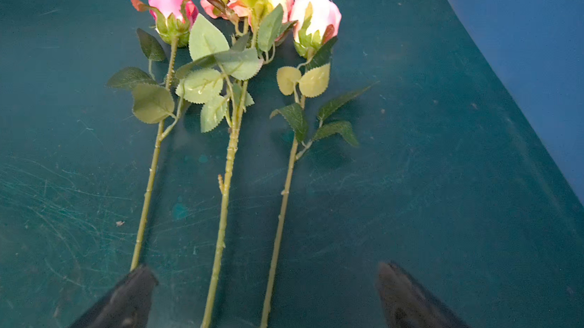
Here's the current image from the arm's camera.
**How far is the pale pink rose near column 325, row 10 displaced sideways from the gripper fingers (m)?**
Right by 0.066 m.

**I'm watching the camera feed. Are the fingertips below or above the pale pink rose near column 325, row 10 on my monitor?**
Below.

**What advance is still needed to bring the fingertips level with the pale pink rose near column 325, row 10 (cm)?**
22.2 cm.

